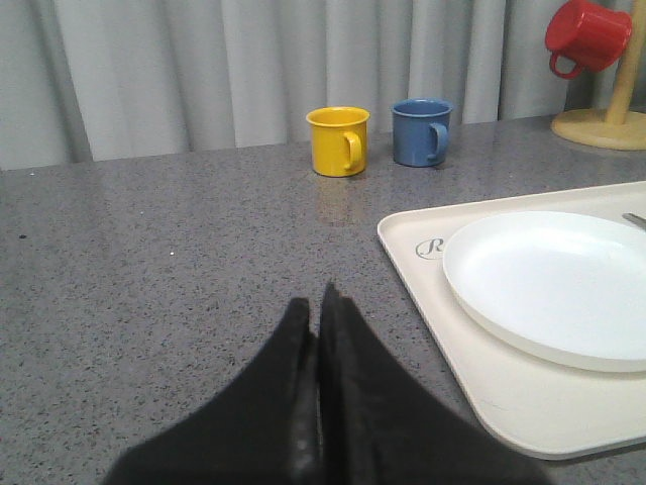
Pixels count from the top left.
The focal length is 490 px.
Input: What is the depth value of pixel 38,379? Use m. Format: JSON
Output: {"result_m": 0.326}
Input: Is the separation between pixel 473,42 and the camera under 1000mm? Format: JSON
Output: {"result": true}
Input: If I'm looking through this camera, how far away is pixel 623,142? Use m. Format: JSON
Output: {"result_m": 0.633}
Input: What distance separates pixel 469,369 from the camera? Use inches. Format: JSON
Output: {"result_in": 12.4}
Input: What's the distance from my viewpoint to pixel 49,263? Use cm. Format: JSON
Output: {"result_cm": 45.5}
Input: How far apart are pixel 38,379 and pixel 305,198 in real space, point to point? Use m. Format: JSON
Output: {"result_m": 0.310}
